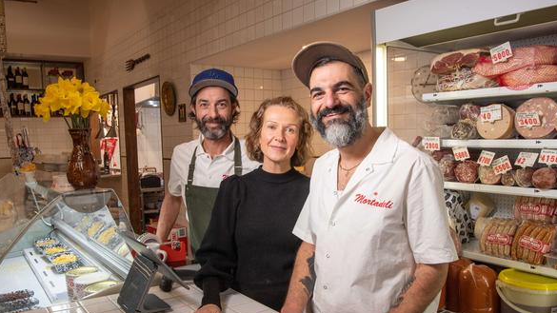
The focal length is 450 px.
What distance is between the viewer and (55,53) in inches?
315

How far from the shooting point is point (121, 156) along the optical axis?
7.33m

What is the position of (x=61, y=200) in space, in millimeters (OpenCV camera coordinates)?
(-929, 188, 1917)

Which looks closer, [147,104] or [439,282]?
[439,282]

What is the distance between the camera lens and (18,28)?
759 centimetres

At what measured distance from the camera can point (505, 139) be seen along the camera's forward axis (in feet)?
7.52

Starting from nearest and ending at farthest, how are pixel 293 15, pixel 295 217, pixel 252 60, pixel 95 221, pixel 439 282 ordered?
pixel 439 282 < pixel 295 217 < pixel 95 221 < pixel 293 15 < pixel 252 60

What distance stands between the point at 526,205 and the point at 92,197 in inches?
86.3

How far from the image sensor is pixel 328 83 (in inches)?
64.4

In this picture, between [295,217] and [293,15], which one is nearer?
[295,217]

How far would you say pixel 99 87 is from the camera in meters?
8.21

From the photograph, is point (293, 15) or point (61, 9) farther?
point (61, 9)

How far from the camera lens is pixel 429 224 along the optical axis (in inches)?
55.5

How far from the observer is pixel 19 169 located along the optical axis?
10.4 feet

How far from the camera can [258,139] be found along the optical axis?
2.23 metres

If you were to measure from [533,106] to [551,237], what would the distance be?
25.1 inches

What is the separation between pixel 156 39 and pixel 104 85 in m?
2.57

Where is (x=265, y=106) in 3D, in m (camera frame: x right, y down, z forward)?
(-0.06, -0.24, 2.12)

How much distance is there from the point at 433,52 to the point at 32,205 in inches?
93.5

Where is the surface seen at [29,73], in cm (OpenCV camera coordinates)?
(-462, -153, 830)

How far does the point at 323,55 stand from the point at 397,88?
1046 millimetres

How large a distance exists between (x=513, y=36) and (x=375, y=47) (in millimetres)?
720

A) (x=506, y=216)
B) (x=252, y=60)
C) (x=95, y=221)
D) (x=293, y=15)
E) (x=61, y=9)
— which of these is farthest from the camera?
(x=61, y=9)
